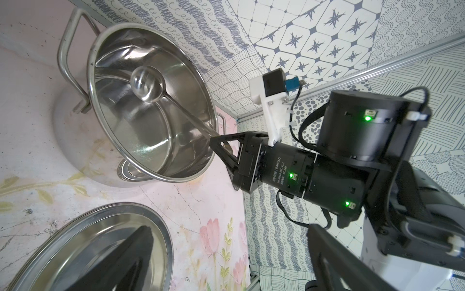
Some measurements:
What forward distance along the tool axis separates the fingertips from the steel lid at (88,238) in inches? About 4.6 in along the axis.
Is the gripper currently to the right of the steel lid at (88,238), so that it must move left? Yes.
